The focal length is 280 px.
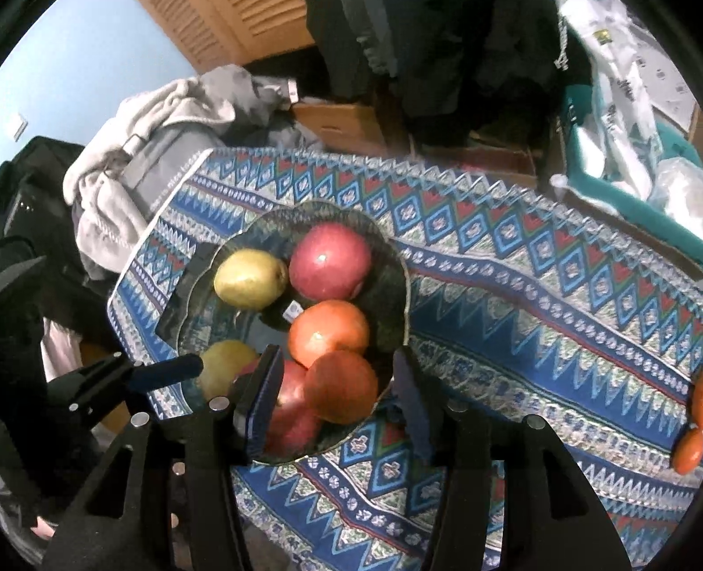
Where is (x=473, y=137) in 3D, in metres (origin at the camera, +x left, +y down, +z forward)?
(-0.325, -0.384, 0.596)

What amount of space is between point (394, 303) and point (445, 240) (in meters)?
0.090

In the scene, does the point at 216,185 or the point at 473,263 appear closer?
the point at 473,263

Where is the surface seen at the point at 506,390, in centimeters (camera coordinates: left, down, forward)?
(-11.2, 7.5, 16.6)

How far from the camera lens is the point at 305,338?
0.193 meters

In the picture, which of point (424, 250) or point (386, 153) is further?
point (386, 153)

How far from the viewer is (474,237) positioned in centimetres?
22.4

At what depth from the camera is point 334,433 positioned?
0.161m

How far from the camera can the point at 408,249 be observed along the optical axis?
0.843 feet

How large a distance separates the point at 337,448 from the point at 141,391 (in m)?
0.155

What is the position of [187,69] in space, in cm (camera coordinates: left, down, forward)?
(64.9, -87.7, 70.5)

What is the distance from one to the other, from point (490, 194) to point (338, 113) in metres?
0.625

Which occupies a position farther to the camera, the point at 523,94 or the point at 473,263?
the point at 523,94

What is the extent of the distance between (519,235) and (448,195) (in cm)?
8.4

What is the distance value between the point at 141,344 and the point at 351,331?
34.0 cm

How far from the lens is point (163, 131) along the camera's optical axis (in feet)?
1.265

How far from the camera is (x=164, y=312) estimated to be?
0.336m

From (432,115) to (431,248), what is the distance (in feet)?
0.967

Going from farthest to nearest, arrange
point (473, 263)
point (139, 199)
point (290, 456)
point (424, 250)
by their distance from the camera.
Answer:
point (139, 199)
point (424, 250)
point (473, 263)
point (290, 456)

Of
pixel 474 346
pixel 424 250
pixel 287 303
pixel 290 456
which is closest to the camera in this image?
pixel 290 456

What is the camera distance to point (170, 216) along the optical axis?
1.349ft

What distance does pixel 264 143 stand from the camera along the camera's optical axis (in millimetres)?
719

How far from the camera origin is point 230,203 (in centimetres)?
38.1
